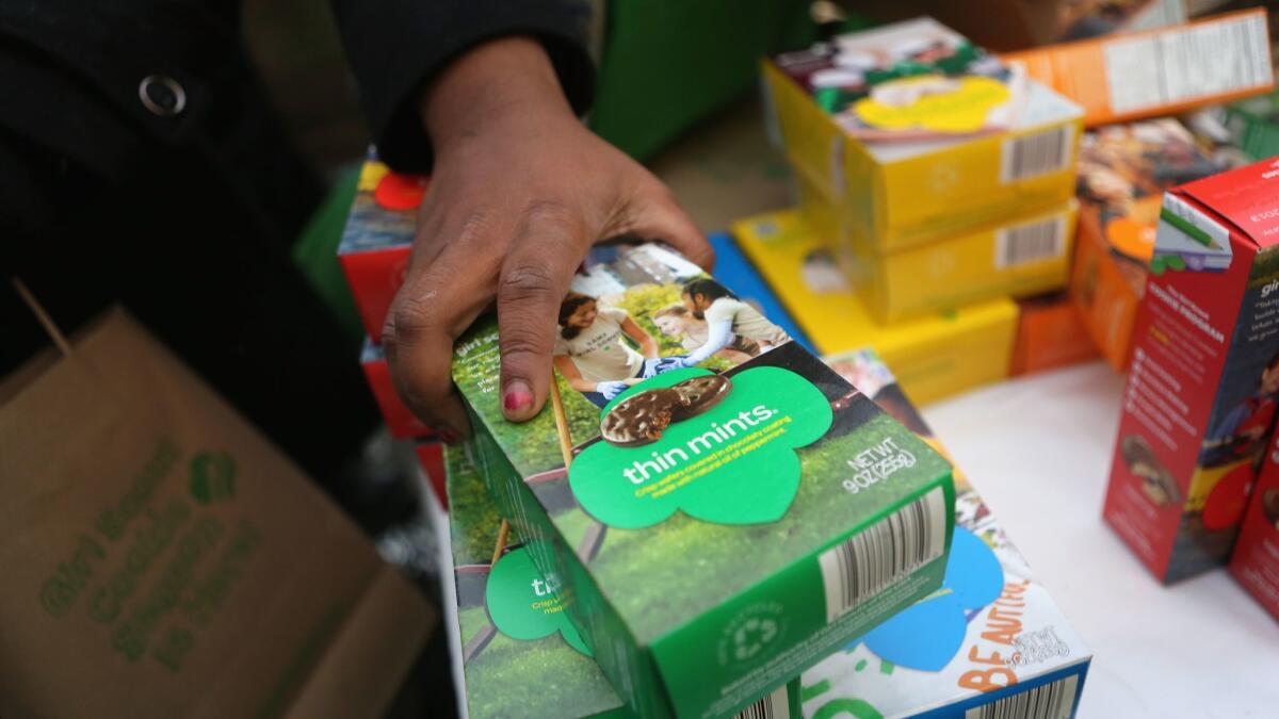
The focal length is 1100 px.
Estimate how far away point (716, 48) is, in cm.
68.9
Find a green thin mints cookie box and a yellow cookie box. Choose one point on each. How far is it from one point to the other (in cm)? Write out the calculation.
Green thin mints cookie box: pixel (525, 623), depth ≈ 35.8 cm
Yellow cookie box: pixel (929, 167), depth ≈ 49.8 cm
Difference across the image ≈ 24.2 cm
Depth difference = 49.8 - 35.8 = 14.0 cm
Straight-line distance = √(difference across the image² + depth difference²) = √(24.2² + 14.0²) = 28.0 cm
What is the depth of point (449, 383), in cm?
38.3
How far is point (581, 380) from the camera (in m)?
0.36
